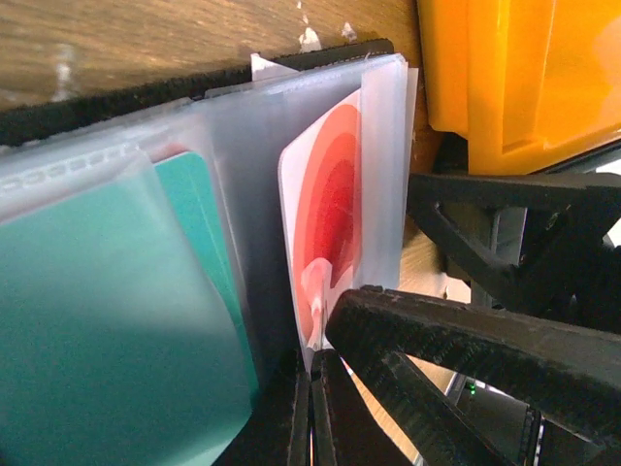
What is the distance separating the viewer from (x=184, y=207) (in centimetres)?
5.4

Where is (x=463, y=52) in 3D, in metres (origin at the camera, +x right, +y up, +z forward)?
(0.053, 0.064, 0.130)

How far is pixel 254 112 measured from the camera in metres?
0.07

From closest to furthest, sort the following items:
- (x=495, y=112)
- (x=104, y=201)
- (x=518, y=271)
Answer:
(x=104, y=201), (x=495, y=112), (x=518, y=271)

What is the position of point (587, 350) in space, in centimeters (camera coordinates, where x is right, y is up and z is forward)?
(4.7, -1.9, 6.3)

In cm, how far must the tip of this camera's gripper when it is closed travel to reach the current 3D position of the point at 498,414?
35.0

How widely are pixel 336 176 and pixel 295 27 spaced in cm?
3.5

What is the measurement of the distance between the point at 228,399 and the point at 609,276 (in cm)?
14.1

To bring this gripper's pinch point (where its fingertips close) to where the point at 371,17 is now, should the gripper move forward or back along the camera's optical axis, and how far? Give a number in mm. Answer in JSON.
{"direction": "forward", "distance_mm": 18}

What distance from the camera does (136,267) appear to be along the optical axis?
4.9cm

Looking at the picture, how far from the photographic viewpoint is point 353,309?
3.25 inches

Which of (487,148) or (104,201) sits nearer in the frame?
(104,201)

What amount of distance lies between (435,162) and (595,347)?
14.3 cm

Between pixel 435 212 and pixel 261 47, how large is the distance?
0.10m

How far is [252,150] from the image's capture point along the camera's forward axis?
0.07 meters

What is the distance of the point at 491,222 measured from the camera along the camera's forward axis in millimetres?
173

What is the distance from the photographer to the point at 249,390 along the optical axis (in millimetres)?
75

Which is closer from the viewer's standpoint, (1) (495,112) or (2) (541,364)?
(2) (541,364)

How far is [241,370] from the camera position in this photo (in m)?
0.07

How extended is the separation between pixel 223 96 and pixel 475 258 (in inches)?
4.94

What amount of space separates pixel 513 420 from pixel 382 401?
34.7 cm

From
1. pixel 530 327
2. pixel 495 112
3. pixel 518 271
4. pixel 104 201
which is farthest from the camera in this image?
pixel 518 271

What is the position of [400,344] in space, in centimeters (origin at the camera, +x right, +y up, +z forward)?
(1.9, -2.2, 7.8)

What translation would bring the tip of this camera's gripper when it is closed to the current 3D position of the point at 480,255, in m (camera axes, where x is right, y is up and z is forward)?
(0.070, 0.027, 0.060)

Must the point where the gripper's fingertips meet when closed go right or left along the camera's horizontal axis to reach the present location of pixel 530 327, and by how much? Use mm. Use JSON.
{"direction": "right", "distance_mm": 40}

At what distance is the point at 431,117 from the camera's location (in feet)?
0.55

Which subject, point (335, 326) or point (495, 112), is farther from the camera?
point (495, 112)
